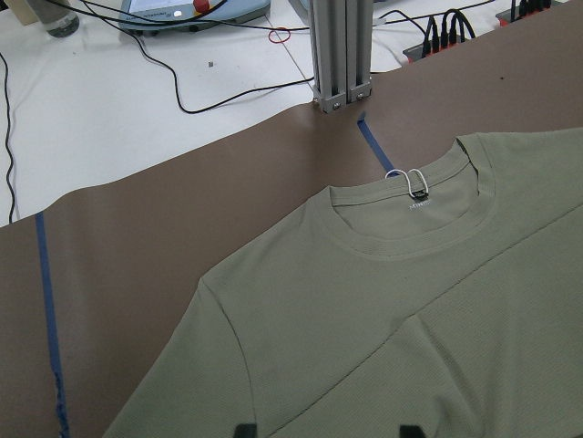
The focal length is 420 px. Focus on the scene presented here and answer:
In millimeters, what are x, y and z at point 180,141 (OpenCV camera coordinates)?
(-180, -122, 679)

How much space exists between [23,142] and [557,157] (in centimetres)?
79.5

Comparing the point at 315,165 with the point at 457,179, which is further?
the point at 315,165

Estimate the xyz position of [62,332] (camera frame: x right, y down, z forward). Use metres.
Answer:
(-0.234, 0.117, 0.428)

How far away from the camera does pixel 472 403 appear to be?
346 millimetres

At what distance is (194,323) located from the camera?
0.415m

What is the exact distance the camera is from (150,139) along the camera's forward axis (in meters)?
0.689

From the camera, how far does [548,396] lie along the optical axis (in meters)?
0.341

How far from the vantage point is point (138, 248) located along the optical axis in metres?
0.466

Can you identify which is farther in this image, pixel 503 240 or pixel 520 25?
pixel 520 25

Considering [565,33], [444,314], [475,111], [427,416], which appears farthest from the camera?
[565,33]

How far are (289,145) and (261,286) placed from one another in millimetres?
180

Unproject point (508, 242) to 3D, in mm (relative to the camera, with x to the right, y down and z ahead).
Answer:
(214, 24, 416)

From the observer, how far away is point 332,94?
1.664 ft

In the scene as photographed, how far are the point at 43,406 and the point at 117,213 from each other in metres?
0.208

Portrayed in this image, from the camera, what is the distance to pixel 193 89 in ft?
2.410

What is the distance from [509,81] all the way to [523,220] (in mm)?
196

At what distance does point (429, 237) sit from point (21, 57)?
0.866 m

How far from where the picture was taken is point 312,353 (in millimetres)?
386

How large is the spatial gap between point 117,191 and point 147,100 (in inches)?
11.31

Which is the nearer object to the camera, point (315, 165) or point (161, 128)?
point (315, 165)

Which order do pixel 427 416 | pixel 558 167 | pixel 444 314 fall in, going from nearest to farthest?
pixel 427 416 → pixel 444 314 → pixel 558 167

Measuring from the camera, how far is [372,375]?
0.369 m
